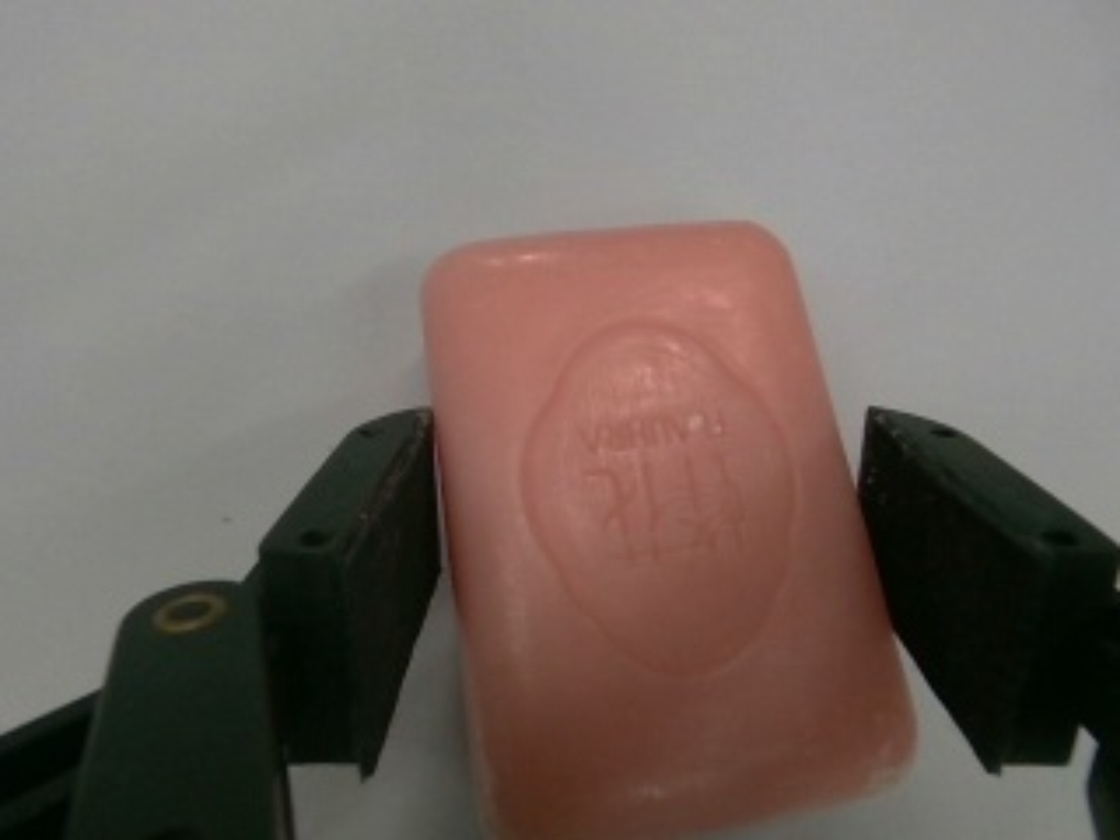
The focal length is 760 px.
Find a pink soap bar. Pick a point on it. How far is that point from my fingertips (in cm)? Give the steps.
Where the fingertips would meet: at (632, 470), depth ~ 11.4 cm
Pink soap bar: at (687, 691), depth ~ 7.8 cm
Ahead = object depth - fingertip depth = 7.8 - 11.4 = -3.6 cm
Right of the fingertips ~ 0.3 cm
Down from the fingertips ~ 2.1 cm
Distance = sqrt(ahead**2 + right**2 + down**2) = sqrt((-3.6)**2 + 0.3**2 + 2.1**2) = 4.2 cm
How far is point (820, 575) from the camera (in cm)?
8.3
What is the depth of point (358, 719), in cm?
6.9
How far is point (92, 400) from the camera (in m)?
0.118
